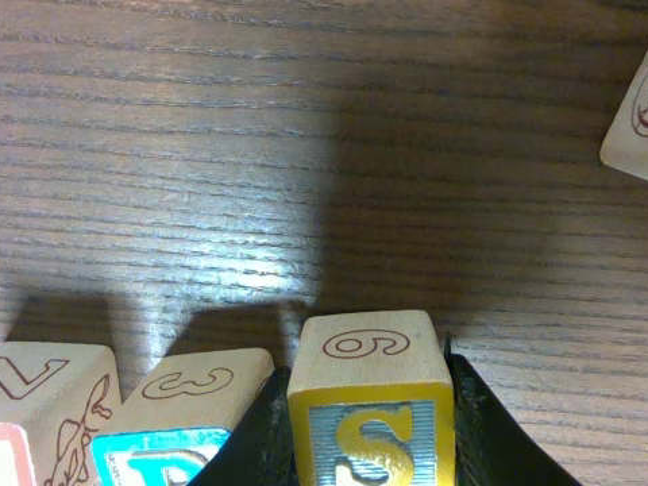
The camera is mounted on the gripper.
**How far off is the point at (x=597, y=168) from whoever took this picture, in centimetres? Answer in a sentence.**
I'd say 9.0 centimetres.

**Range to the point at (x=78, y=247), in centimetres? Tell me briefly.**
Approximately 11.0 centimetres.

**Checking: how far is the point at (x=196, y=195) from my camera right now, in centimetres? Answer in a sentence.**
The camera is 10.2 centimetres from the point at (x=196, y=195).

**Looking at this photo, is the point at (x=493, y=415) or the point at (x=189, y=380) farther from where the picture was taken? Answer in a sentence.**
The point at (x=189, y=380) is the farther one.

**In this picture, how far from the camera is the point at (x=645, y=56), in centimetres? Answer in a sentence.**
The point at (x=645, y=56) sits about 8.2 centimetres away.

**Estimate the camera's range to the point at (x=12, y=68). Give it in centimetres. Tell me briefly.**
Approximately 10.0 centimetres.

**What is the true 3D distance from the point at (x=493, y=415) to the point at (x=12, y=68), in centimetres? Tell me briefly.**
About 11.9 centimetres apart.

